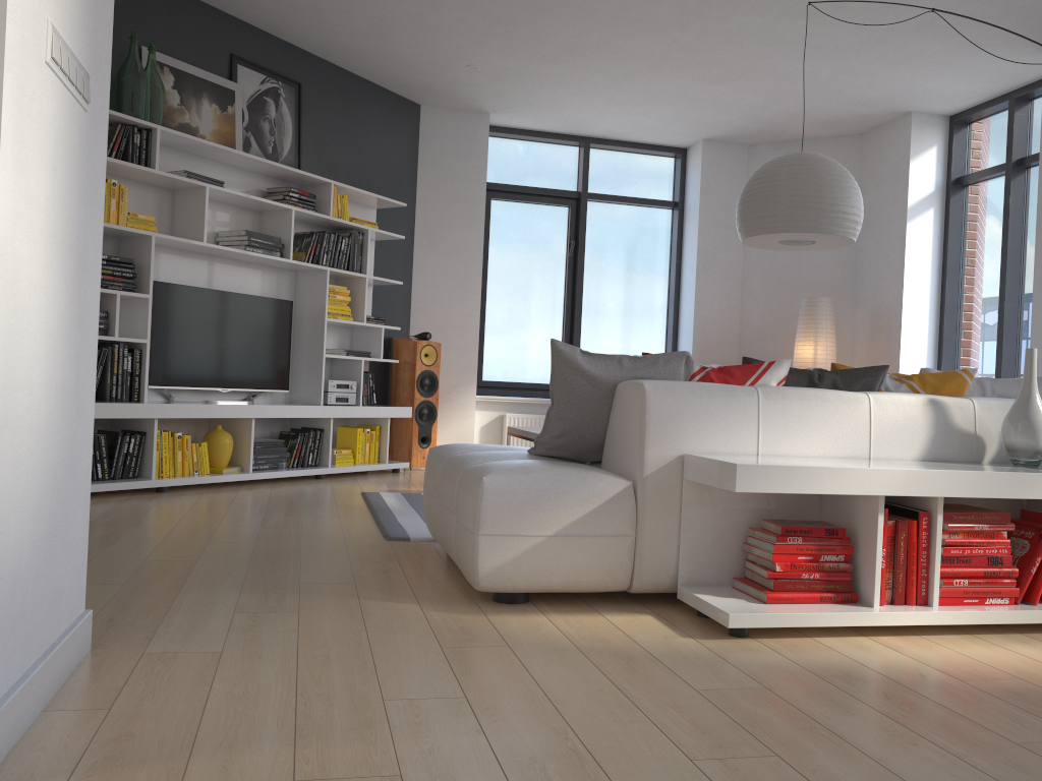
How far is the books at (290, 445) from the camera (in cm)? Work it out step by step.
Endpoints: (284, 431), (295, 468)
True size ≈ 25.5 cm
Apparent size = sqrt((295 - 284)^2 + (468 - 431)^2) = 39 px
Focal length ≈ 900 px
Depth = focal length * true size / apparent size = 900 * 25.5 / 39 = 588.5 cm
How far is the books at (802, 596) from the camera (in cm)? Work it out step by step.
Endpoints: (733, 587), (856, 603)
True size ≈ 38.5 cm
Apparent size = sqrt((856 - 733)^2 + (603 - 587)^2) = 124 px
Depth = focal length * true size / apparent size = 900 * 38.5 / 124 = 279.4 cm
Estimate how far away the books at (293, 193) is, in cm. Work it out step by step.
Endpoints: (266, 193), (315, 195)
True size ≈ 33.6 cm
Apparent size = sqrt((315 - 266)^2 + (195 - 193)^2) = 49 px
Depth = focal length * true size / apparent size = 900 * 33.6 / 49 = 617.1 cm
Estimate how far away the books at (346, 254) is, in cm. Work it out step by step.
Endpoints: (352, 230), (352, 271)
True size ≈ 29.8 cm
Apparent size = 271 - 230 = 41 px
Depth = focal length * true size / apparent size = 900 * 29.8 / 41 = 654.1 cm
